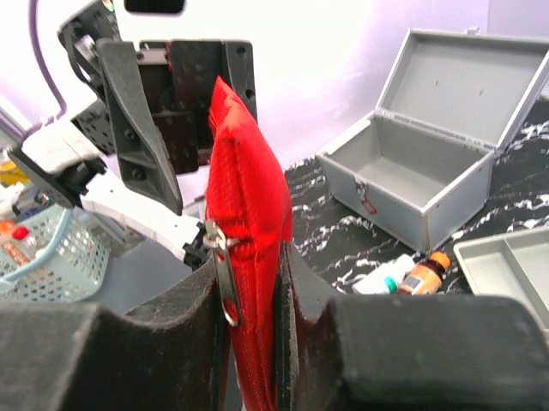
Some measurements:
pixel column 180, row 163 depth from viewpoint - 0.270 metres.
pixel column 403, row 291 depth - 0.489 metres.
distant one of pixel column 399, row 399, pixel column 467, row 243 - Pixel column 467, row 243.
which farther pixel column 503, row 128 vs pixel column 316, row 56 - Pixel column 316, row 56.
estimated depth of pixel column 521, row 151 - 0.633 metres.
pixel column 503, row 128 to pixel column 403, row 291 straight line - 0.304 metres.
